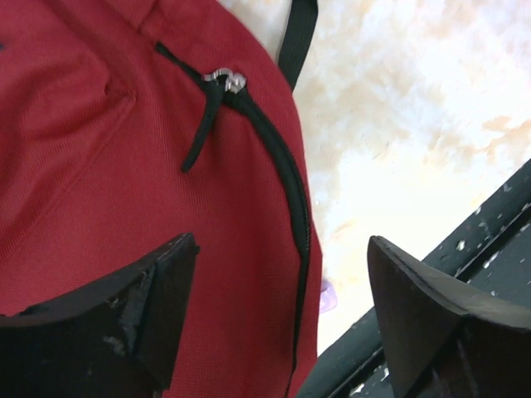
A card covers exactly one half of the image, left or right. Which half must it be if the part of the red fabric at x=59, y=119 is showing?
right

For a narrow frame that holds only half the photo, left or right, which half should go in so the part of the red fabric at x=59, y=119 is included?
left

